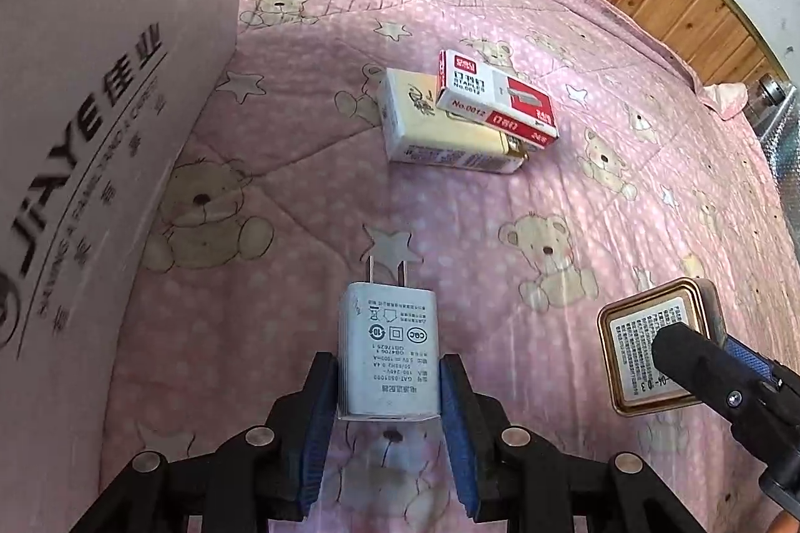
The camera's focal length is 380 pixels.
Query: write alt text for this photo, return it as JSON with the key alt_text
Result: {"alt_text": "Gripper view of small household items on a pink bear-print quilt beside a large cardboard box"}
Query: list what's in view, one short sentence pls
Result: There's a big box marked JIAYE, a white plug adapter, a small red and white box on a cream pack, a square tin-like item with a label, and black gripper parts, all around a pink bear-print quilt.
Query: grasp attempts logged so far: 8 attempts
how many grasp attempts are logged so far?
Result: 8 attempts
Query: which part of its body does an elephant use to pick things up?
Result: An elephant picks things up with its trunk.
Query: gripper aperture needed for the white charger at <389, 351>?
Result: about 0.031 meters
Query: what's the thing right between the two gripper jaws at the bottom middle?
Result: It's a white power adapter with two metal prongs.
